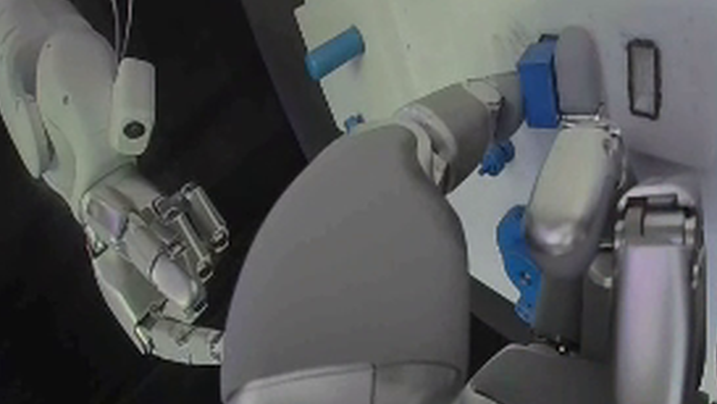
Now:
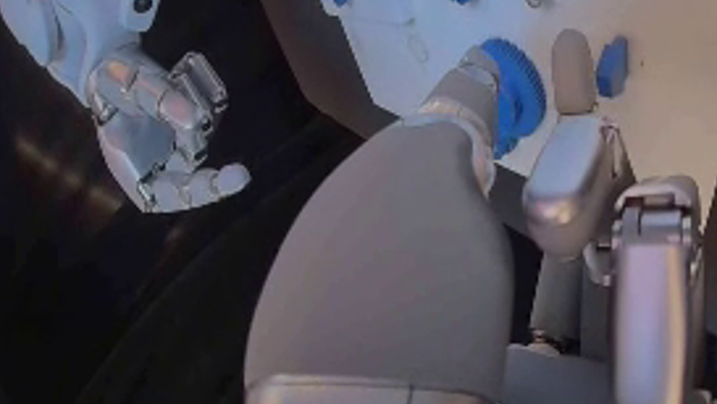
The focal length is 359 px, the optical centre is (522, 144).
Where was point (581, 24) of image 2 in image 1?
hidden
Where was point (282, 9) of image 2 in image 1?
[294, 103]
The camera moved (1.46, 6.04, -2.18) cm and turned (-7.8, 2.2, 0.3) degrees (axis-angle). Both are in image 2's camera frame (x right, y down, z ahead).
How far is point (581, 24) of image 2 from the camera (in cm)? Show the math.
Match in image 1: hidden, so can't triangulate
Depth ≈ 19.2 cm
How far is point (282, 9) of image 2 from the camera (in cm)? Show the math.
Match in image 1: (294, 103)
Lens distortion: too large to triangulate
Depth ≈ 48.5 cm
